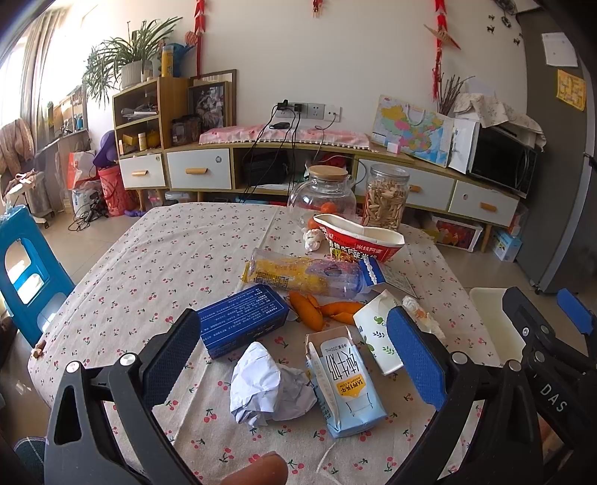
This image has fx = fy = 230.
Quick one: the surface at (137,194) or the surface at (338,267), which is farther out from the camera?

The surface at (137,194)

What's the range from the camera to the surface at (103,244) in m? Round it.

1.00m

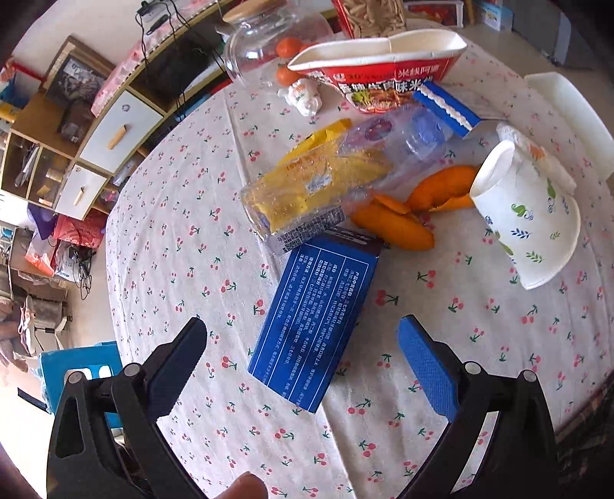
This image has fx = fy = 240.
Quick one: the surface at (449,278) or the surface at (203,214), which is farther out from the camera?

The surface at (203,214)

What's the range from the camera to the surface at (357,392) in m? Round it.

0.16m

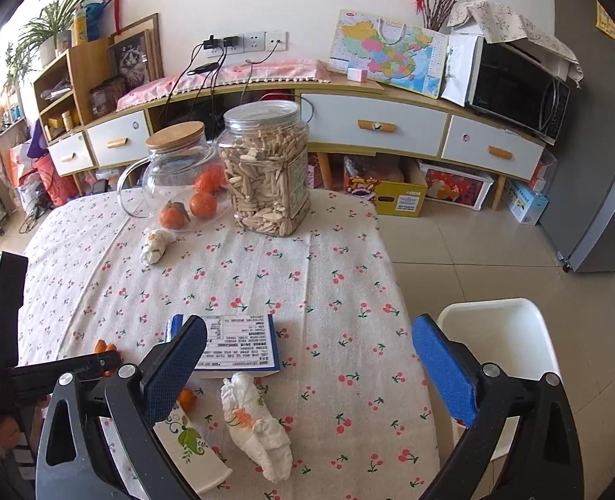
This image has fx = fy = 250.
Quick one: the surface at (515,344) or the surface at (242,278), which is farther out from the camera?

The surface at (515,344)

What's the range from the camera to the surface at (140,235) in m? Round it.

0.32m

